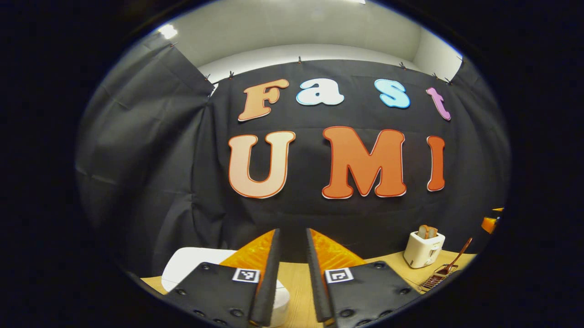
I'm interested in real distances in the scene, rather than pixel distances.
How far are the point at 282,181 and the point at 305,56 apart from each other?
2.314 feet

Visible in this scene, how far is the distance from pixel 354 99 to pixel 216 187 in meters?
0.65

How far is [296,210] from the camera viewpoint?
0.44 m

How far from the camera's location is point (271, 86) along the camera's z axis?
0.54 meters

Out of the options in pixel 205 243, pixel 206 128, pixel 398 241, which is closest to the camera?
pixel 398 241

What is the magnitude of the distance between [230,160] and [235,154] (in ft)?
0.12

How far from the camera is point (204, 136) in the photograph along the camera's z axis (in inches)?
22.35

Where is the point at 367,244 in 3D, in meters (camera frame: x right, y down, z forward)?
(0.261, 0.302, 0.377)

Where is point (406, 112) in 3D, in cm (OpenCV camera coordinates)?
(45.6, -24.2, 40.0)

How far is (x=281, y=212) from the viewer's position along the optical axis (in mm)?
452

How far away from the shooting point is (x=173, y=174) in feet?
1.58

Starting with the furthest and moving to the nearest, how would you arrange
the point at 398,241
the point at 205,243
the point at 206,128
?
the point at 206,128 > the point at 205,243 > the point at 398,241

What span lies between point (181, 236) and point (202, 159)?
1.324 feet

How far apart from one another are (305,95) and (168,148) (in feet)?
2.03

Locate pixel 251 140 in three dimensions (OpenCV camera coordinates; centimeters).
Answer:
(-14.2, -11.0, 51.3)

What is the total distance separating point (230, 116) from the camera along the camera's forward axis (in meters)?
0.55

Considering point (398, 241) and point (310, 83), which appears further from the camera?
point (310, 83)

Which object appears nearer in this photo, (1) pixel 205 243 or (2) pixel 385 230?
(2) pixel 385 230

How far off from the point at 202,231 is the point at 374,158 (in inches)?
28.46

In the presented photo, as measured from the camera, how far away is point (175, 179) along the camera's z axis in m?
0.48

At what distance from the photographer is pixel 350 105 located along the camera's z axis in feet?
1.49

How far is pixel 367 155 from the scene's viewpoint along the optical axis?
0.41m
